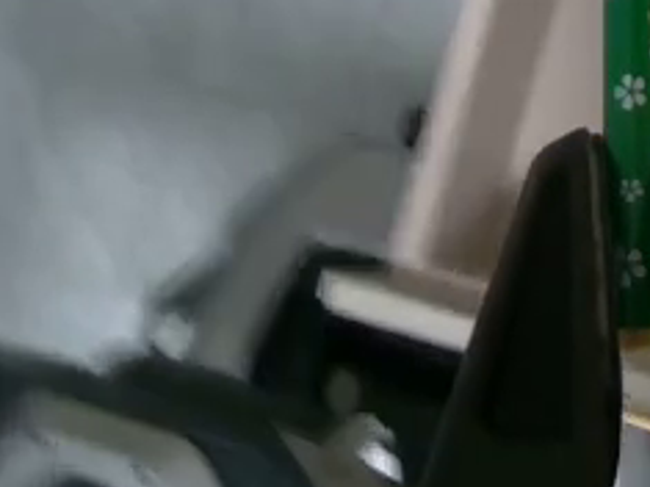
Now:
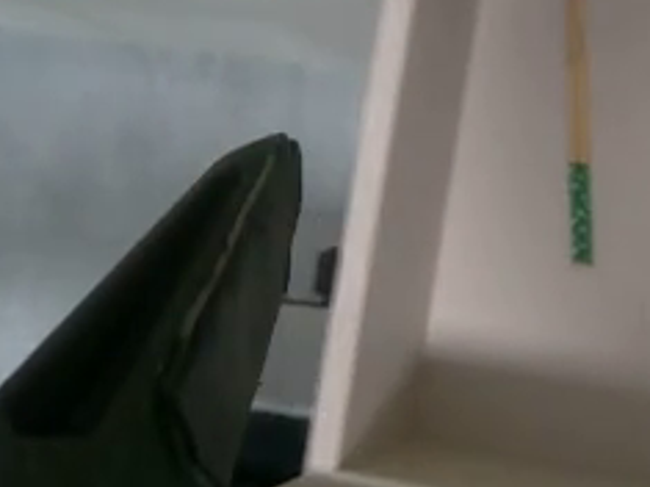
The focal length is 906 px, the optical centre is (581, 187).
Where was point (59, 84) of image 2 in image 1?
out of view
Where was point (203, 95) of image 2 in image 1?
out of view
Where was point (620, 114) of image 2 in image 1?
out of view
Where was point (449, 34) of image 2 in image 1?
out of view
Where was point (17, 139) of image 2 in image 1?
out of view
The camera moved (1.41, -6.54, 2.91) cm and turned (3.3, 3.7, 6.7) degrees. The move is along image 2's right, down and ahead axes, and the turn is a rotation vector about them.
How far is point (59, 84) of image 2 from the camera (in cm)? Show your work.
In image 1: out of view, so can't triangulate
Depth by eye ~ 111.4 cm
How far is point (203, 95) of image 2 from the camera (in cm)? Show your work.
In image 1: out of view, so can't triangulate
Depth by eye ~ 108.2 cm
